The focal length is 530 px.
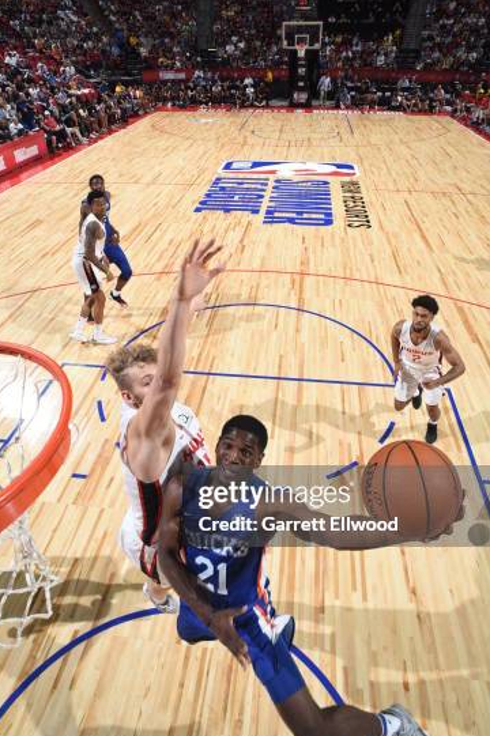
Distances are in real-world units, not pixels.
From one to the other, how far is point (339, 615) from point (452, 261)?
609cm

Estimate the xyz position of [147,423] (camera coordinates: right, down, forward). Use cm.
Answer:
(-33, 19, 180)

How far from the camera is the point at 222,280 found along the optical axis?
286 inches

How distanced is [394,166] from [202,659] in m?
12.6

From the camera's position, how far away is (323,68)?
927 inches

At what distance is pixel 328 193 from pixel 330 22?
67.8ft

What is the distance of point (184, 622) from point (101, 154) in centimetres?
1433

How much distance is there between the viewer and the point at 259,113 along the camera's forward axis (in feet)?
67.4

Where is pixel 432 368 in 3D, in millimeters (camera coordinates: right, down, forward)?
(1470, 0, 4121)

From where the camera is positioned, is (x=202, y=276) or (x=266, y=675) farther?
(x=266, y=675)

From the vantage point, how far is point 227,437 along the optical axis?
2188mm

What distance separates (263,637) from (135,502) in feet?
2.75

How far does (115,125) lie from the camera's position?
18.6 meters

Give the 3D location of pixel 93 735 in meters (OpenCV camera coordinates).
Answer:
(-0.74, 1.80, 2.57)

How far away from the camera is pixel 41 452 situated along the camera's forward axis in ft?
8.31

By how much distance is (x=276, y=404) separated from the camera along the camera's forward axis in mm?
4816

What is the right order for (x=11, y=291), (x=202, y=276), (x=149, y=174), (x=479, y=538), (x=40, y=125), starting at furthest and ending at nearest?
(x=40, y=125)
(x=149, y=174)
(x=11, y=291)
(x=479, y=538)
(x=202, y=276)

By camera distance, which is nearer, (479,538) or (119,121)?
(479,538)

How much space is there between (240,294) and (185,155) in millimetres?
8723

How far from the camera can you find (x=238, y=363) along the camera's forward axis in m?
5.41

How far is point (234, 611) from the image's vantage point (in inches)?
81.6

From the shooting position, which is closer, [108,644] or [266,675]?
[266,675]

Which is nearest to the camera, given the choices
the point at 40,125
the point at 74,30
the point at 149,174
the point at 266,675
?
the point at 266,675
